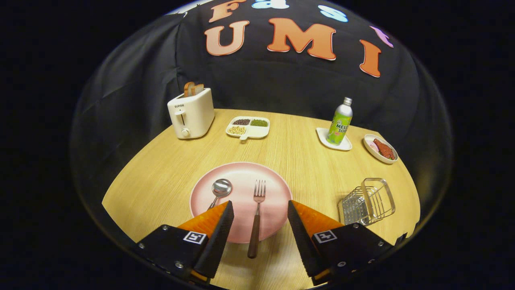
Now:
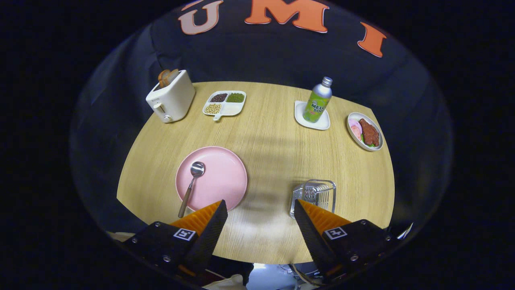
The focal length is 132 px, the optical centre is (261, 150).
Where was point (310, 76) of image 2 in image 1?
[323, 108]
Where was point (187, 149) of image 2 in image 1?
[207, 166]
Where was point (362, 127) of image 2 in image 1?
[377, 145]
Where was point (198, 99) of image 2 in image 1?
[219, 121]
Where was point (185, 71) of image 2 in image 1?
[209, 89]
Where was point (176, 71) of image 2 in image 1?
[201, 87]
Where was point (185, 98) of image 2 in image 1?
[207, 116]
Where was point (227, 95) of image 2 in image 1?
[249, 120]
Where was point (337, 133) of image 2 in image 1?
[359, 152]
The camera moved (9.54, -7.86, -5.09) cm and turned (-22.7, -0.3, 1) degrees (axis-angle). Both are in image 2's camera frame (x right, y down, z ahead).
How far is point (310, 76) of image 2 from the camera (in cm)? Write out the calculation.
In image 1: (323, 108)
Lens distortion: too large to triangulate
Depth: about 54.2 cm
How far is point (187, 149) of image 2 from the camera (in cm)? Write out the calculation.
In image 1: (207, 166)
Lens distortion: too large to triangulate
Depth: about 38.8 cm
